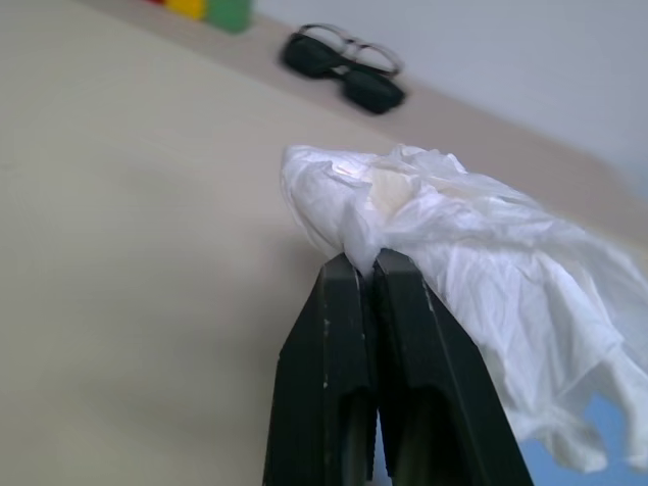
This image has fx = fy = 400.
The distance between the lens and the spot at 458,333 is 6.6cm.
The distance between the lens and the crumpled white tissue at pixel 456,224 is 10.4cm.
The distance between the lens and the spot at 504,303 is 9.5cm.
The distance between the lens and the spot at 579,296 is 9.7cm.
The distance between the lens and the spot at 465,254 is 9.9cm.
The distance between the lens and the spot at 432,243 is 10.1cm.
